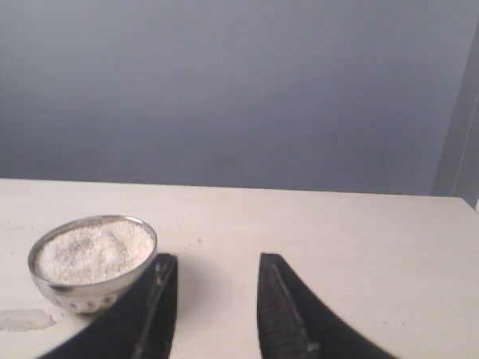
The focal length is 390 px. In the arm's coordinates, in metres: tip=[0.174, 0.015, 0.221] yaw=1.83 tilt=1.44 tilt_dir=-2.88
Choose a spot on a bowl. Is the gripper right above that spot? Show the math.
Bowl: pixel (90, 298)
Spot straight below the gripper: below the image
Error right in the image ~ -0.131 m
Error up in the image ~ 0.203 m
Image right, in the arm's axes = (cos(yaw), sin(yaw)) = (cos(1.83), sin(1.83)) = (-0.256, 0.967)
Image up, in the arm's axes = (-sin(yaw), cos(yaw)) = (-0.967, -0.256)
Move = error right * image right + error up * image up = -0.131 * (-0.256, 0.967) + 0.203 * (-0.967, -0.256) = (-0.163, -0.179) m
New position = tip + move = (0.174, 0.015) + (-0.163, -0.179) = (0.011, -0.164) m
Distance to move = sqrt((-0.163)**2 + (-0.179)**2) = 0.242 m
Lined up (within 0.02 m)? 0.242 >= 0.02, so no
